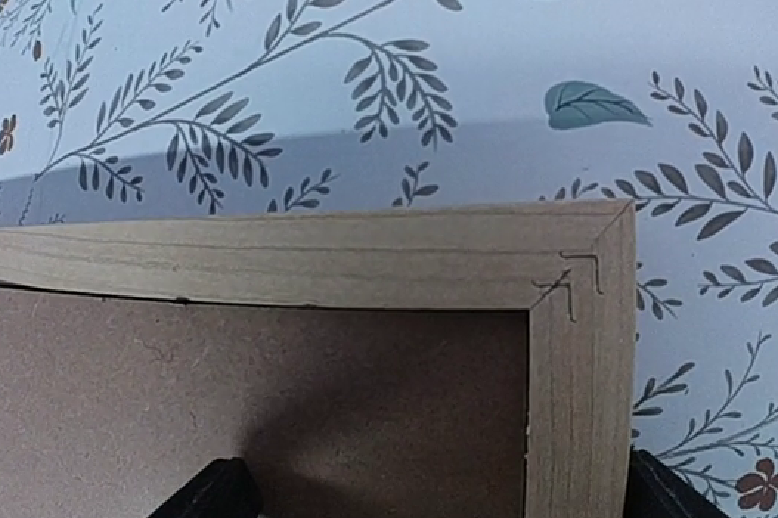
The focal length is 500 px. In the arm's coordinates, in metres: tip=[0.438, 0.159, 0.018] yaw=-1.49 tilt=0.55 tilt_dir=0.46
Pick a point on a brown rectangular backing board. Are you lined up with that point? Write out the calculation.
Brown rectangular backing board: at (377, 424)
Going straight down, the gripper lands at: (430, 488)
Offset right in the image ≈ -0.009 m
Offset up in the image ≈ 0.016 m
Image right, in the arm's axes = (cos(yaw), sin(yaw)) = (cos(-1.49), sin(-1.49)) = (0.081, -0.997)
Image up, in the arm's axes = (-sin(yaw), cos(yaw)) = (0.997, 0.081)
Move = offset right × image right + offset up × image up = -0.009 × (0.081, -0.997) + 0.016 × (0.997, 0.081) = (0.015, 0.010) m
Target = tip + move = (0.438, 0.159) + (0.015, 0.010) = (0.453, 0.169) m
Length of the move = √(0.015² + 0.010²) = 0.018 m
Lined up (within 0.02 m)? 0.018 < 0.02, so yes
